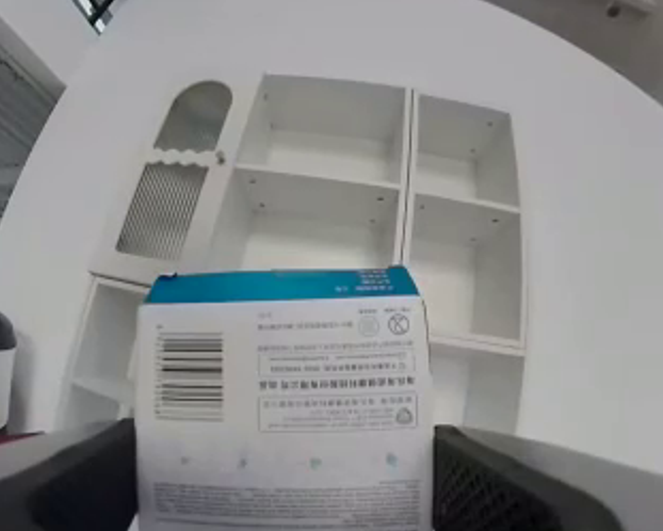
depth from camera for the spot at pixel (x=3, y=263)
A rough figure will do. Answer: Roughly 103 cm from the viewpoint.
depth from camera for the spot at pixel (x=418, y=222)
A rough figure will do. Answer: Roughly 83 cm from the viewpoint.
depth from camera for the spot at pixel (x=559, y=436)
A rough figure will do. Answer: Roughly 74 cm from the viewpoint.
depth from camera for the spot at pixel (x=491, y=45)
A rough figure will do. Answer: Roughly 118 cm from the viewpoint.
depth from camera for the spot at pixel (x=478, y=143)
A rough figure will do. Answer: Roughly 92 cm from the viewpoint.
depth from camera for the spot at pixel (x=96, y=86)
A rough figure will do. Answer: Roughly 132 cm from the viewpoint.
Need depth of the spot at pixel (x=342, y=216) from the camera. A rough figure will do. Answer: Roughly 89 cm from the viewpoint.
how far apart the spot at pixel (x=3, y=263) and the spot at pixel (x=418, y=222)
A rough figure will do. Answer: 173 cm
